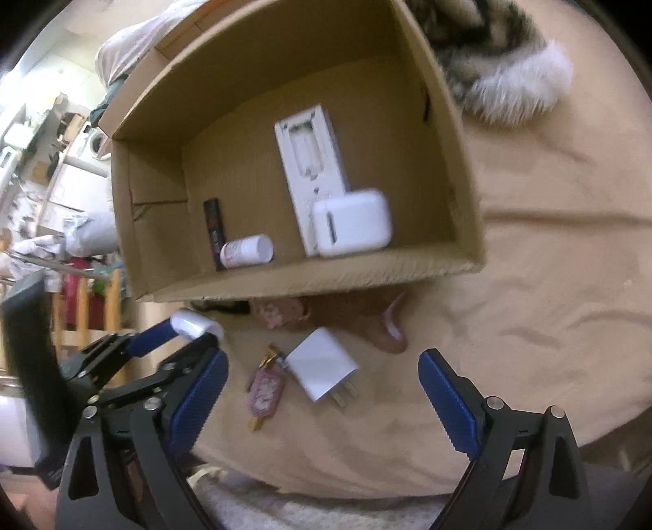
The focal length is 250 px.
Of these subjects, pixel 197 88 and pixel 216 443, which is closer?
pixel 197 88

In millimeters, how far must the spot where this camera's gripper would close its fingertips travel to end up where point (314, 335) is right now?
56

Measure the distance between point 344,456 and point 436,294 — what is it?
0.150 m

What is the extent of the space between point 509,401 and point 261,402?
20.1 centimetres

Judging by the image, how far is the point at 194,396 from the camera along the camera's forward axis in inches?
2.95

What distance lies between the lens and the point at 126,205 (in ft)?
0.616

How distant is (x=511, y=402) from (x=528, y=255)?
110 millimetres

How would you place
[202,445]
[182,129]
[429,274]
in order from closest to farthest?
1. [429,274]
2. [182,129]
3. [202,445]

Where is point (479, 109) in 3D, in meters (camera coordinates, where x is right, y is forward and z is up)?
(0.142, 0.155, 0.158)

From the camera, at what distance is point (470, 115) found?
16.9 cm

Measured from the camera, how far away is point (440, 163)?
0.526ft

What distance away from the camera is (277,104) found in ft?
0.638

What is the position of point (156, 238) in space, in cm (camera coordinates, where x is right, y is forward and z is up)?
(-18.3, 22.6, 4.8)

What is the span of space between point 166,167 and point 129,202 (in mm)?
69

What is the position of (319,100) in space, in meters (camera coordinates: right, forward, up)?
(-0.005, 0.181, 0.163)

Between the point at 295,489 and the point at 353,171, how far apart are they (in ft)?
0.971

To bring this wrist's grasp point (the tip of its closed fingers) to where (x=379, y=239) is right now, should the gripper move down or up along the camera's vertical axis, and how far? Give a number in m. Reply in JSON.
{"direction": "up", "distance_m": 0.066}

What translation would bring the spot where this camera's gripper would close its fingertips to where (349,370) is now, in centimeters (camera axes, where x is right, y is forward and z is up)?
(1.6, 3.8, -2.5)

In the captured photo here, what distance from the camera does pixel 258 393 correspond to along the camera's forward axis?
0.648 ft

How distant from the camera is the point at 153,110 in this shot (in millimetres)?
150

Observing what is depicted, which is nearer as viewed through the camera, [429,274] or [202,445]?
[429,274]

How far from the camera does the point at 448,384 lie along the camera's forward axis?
0.079 metres

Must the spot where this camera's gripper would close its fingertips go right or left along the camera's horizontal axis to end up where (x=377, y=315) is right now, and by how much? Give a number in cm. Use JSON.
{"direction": "right", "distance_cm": 3.9}

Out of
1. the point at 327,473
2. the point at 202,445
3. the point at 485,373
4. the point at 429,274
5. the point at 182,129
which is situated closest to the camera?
the point at 429,274

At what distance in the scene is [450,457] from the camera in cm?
13.7

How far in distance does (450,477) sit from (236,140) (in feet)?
1.207

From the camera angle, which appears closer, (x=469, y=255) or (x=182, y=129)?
(x=469, y=255)
